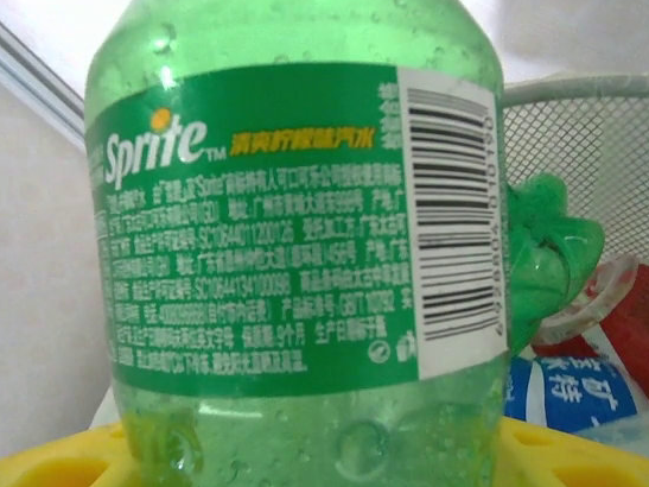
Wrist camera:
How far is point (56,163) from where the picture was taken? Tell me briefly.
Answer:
It's 60.5 cm away.
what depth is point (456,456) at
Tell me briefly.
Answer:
It's roughly 6.2 cm from the lens.
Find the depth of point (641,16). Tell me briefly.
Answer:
32.9 cm.
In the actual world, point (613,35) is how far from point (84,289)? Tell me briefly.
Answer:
Estimated: 64.8 cm.
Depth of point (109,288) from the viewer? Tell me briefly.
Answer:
About 6.7 cm from the camera.
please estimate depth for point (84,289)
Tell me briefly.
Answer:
It's roughly 63.1 cm from the lens.
